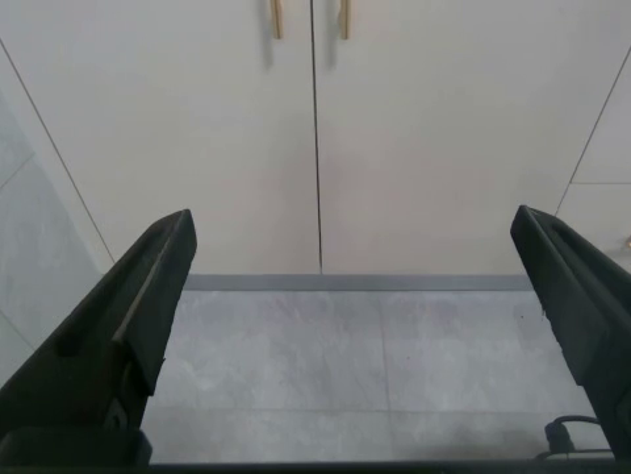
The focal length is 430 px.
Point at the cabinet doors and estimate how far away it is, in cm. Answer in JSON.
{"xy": [431, 132], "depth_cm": 65.0}
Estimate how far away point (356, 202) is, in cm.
74.8
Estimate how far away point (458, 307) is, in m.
0.96
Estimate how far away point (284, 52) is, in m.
0.56
